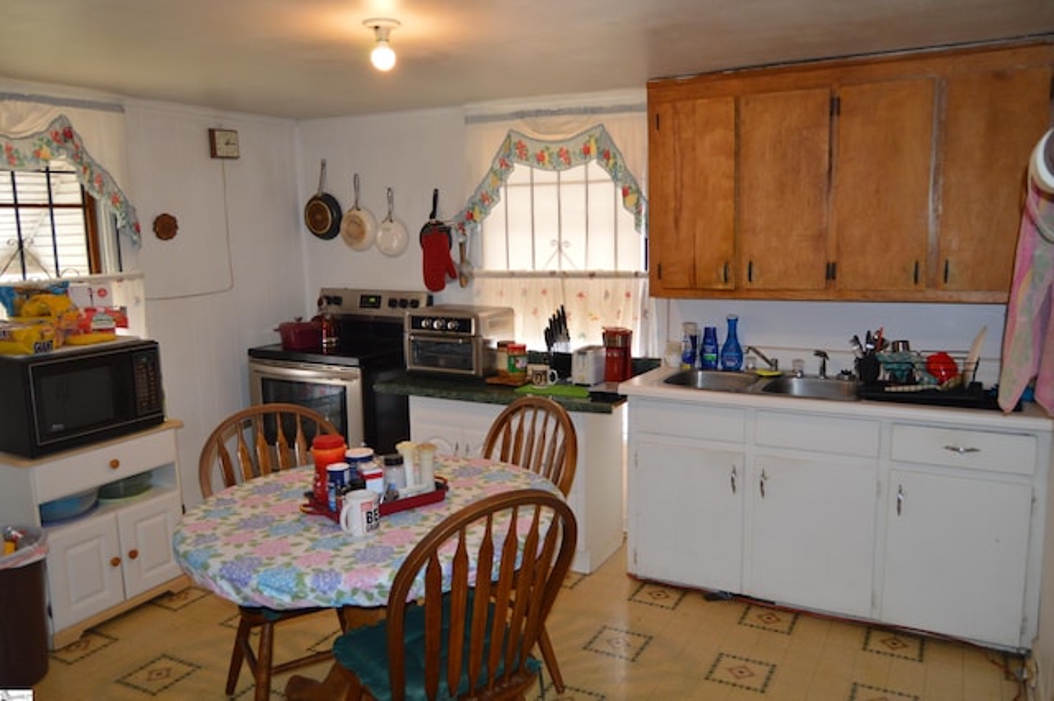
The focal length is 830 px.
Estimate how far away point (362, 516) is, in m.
2.147
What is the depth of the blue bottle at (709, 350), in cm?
374.0
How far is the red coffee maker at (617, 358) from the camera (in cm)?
377.9
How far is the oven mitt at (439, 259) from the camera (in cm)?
437.9
